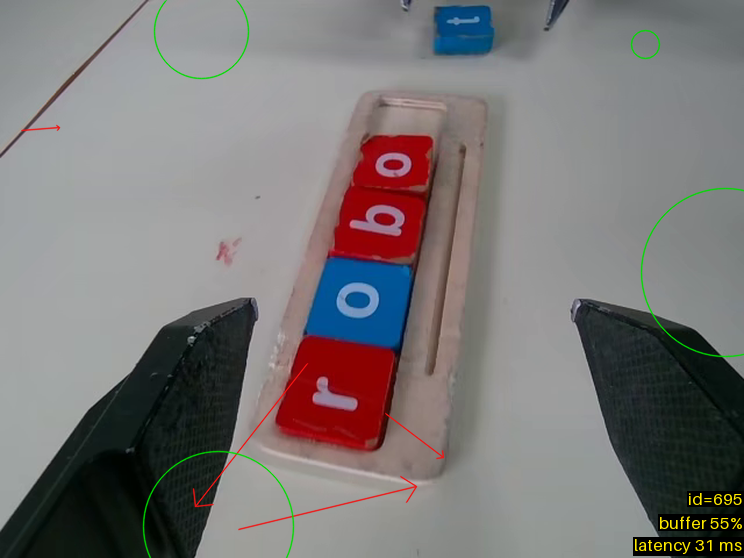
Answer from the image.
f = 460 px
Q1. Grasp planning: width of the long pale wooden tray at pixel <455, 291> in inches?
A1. 2 in

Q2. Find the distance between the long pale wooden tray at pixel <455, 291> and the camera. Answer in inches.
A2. 6 in

